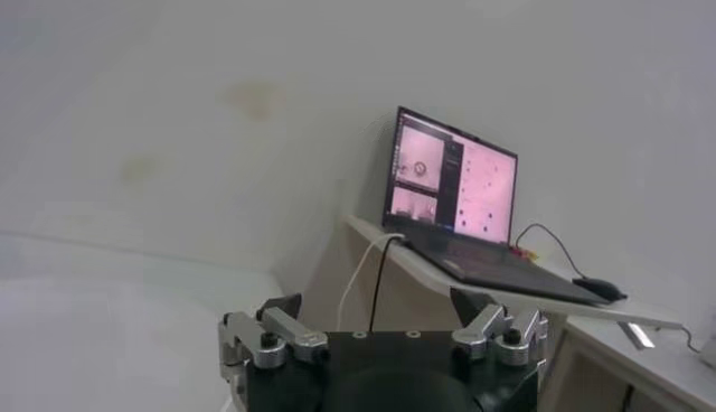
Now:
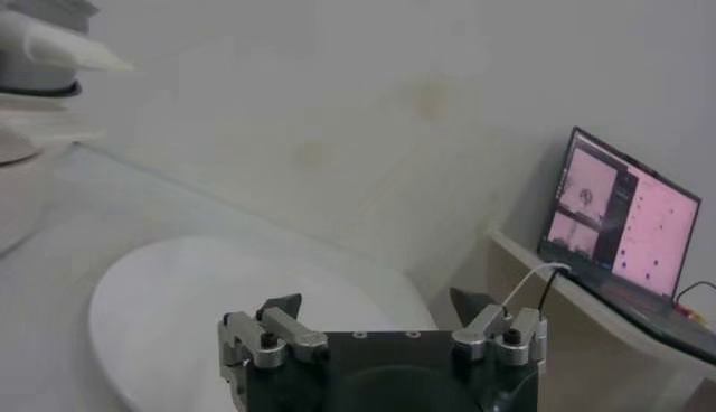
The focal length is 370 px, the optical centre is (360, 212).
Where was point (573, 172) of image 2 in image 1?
[404, 148]
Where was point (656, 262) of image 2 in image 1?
[490, 215]
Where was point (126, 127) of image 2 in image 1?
out of view
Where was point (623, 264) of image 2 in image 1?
[463, 222]
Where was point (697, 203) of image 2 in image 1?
[515, 158]
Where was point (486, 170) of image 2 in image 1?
[327, 159]
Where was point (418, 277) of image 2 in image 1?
[284, 273]
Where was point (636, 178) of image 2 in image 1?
[461, 145]
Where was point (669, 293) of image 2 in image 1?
[505, 240]
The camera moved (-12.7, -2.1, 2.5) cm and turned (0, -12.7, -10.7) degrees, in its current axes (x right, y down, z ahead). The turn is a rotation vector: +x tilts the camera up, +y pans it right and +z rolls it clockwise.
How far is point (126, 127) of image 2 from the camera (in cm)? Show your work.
In image 1: out of view, so can't triangulate
Estimated depth ≈ 59.9 cm
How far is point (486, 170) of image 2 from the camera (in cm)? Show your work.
In image 1: (327, 159)
Lens distortion: small
With the camera's turn undone = (327, 159) rotated by (0, 12.7, 10.7) degrees = (419, 161)
Disparity in x = 419 - 486 = -67 px
Pixels from centre = 419 - 360 = 59 px
Depth = (focal length · move right - pixels from centre · move ahead) / disparity = (370 · (-12.7) - 59 · 2.5) / (-67) = (-4699 - 147.5) / (-67) = -4846.5 / (-67) = 72.3 cm
